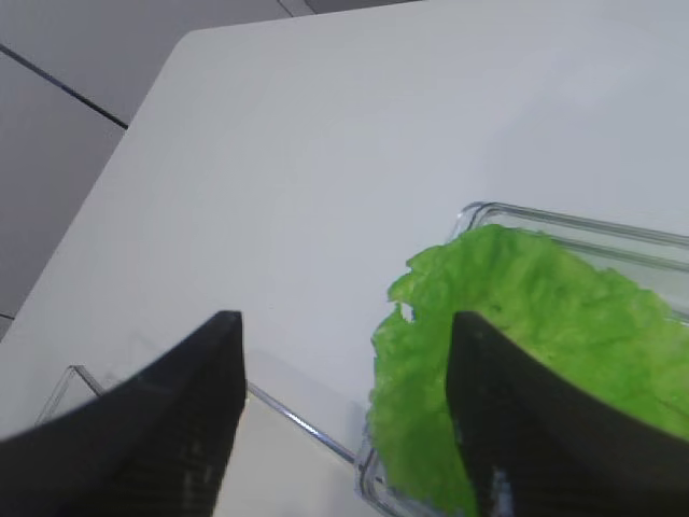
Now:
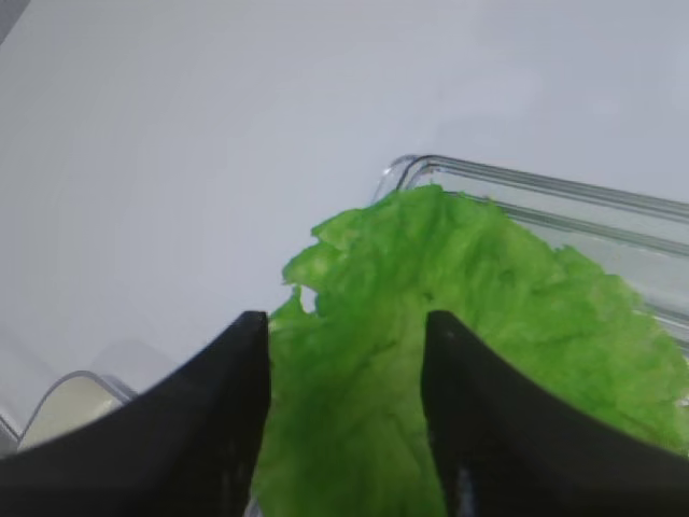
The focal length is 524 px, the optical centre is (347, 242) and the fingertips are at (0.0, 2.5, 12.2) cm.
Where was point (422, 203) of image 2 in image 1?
[484, 237]
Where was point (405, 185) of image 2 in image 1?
[475, 225]
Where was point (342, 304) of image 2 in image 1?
[425, 312]
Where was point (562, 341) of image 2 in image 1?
[608, 343]
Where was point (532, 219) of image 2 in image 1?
[581, 249]
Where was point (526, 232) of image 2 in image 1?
[575, 257]
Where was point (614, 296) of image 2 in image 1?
[648, 307]
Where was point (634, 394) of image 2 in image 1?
[667, 384]
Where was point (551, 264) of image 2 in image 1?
[597, 282]
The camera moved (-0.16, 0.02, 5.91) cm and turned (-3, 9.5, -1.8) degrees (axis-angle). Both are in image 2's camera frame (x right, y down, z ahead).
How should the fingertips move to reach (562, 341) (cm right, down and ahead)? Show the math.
Same point in image 1: (608, 343)
Lens distortion: small
Corrected for the turn = (608, 343) rotated by (3, -9.5, 1.8) degrees = (503, 316)
Disparity in x = 503 − 562 = -59 px
Pixels from centre = 503 − 347 = 156 px
Depth = (focal length × move right − pixels from centre × move ahead) / disparity = (524 × (-0.16) − 156 × 5.91) / (-59) = (-83.84 − 921.96) / (-59) = -1005.8 / (-59) = 17.0 cm
Right of the camera = (x − centre x) × depth / focal length = (562 − 347) × 17.0 / 524 = 7.0 cm
Down from the camera = (y − centre y) × depth / focal length = (341 − 242) × 17.0 / 524 = 3.2 cm
Offset = (right, down, depth) − fingertips = (7.0, 3.2, 17.0) − (0.0, 2.5, 12.2) = (7.0, 0.7, 4.8) cm
Is that point where the fingertips would close? no
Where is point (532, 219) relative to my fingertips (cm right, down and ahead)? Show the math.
Same point in image 1: (581, 249)
Lens distortion: small
Corrected for the turn = (581, 249) rotated by (3, -9.5, 1.8) degrees = (483, 227)
Disparity in x = 483 − 532 = -49 px
Pixels from centre = 483 − 347 = 136 px
Depth = (focal length × move right − pixels from centre × move ahead) / disparity = (524 × (-0.16) − 136 × 5.91) / (-49) = (-83.84 − 803.76) / (-49) = -887.6 / (-49) = 18.1 cm
Right of the camera = (x − centre x) × depth / focal length = (532 − 347) × 18.1 / 524 = 6.4 cm
Down from the camera = (y − centre y) × depth / focal length = (219 − 242) × 18.1 / 524 = -0.8 cm
Offset = (right, down, depth) − fingertips = (6.4, -0.8, 18.1) − (0.0, 2.5, 12.2) = (6.4, -3.3, 5.9) cm
Is that point where the fingertips would close? no
